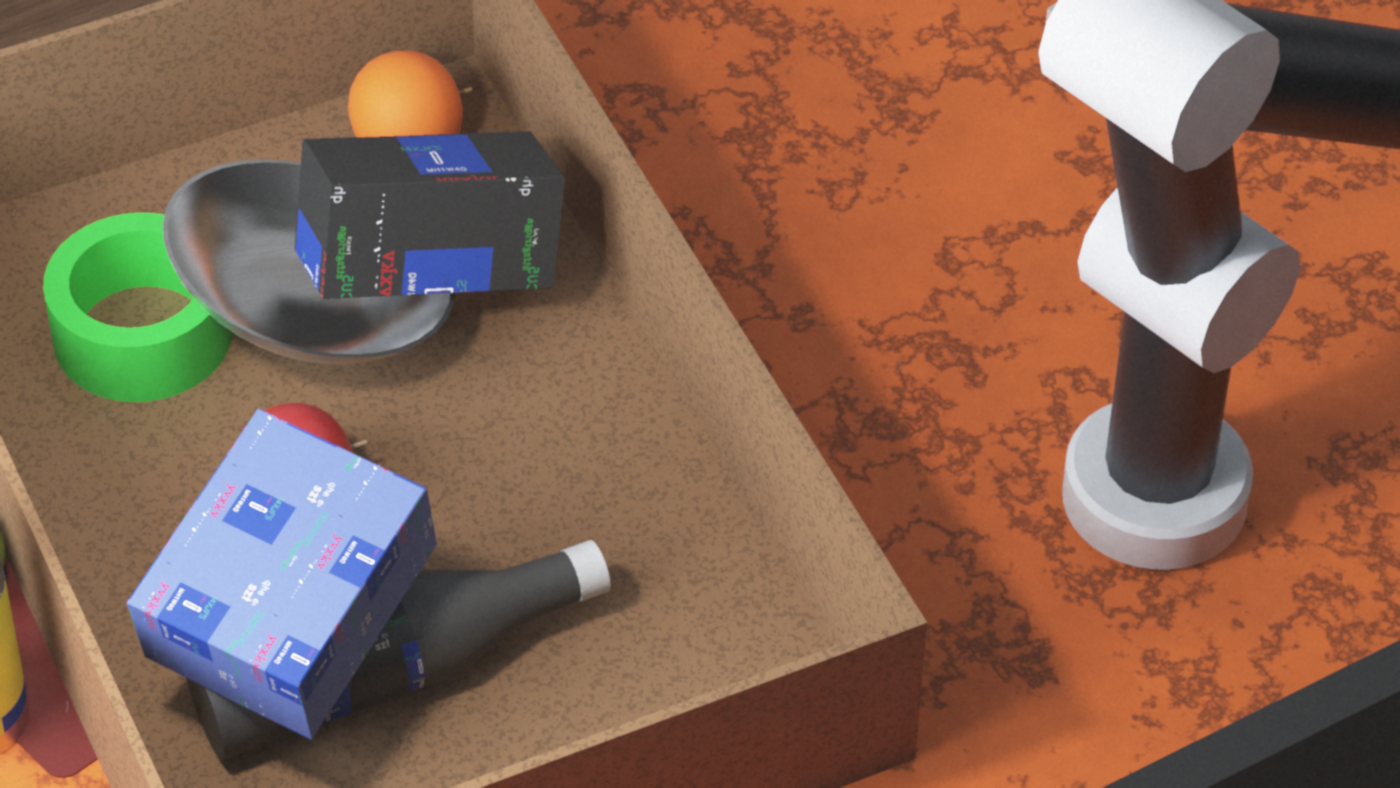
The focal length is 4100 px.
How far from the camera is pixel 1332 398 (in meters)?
2.381

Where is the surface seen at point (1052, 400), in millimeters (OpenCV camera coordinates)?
(204, 4, 2378)

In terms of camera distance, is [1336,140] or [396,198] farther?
[396,198]

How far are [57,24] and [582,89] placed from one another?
3.872 ft

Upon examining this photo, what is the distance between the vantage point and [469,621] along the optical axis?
220.2 centimetres

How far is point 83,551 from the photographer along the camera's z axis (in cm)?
229.3

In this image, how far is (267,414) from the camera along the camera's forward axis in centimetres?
216.5

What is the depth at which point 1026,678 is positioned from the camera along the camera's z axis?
88.41 inches

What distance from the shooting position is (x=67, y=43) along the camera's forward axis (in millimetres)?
2399

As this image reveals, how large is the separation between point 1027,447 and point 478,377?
320 millimetres

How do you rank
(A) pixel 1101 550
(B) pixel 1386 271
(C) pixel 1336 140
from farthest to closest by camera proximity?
(B) pixel 1386 271 > (A) pixel 1101 550 > (C) pixel 1336 140

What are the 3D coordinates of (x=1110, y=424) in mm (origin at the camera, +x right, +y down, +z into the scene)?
(228, 17, 2280)

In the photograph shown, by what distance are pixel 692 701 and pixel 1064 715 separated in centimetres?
25.0

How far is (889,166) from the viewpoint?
2500mm

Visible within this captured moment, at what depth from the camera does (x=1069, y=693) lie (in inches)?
88.15

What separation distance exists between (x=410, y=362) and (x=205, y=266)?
0.433ft

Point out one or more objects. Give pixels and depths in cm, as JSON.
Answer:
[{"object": "box", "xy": [428, 214], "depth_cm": 231.4}, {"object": "bowl", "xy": [266, 276], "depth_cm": 237.3}]

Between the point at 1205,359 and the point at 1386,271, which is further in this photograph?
the point at 1386,271
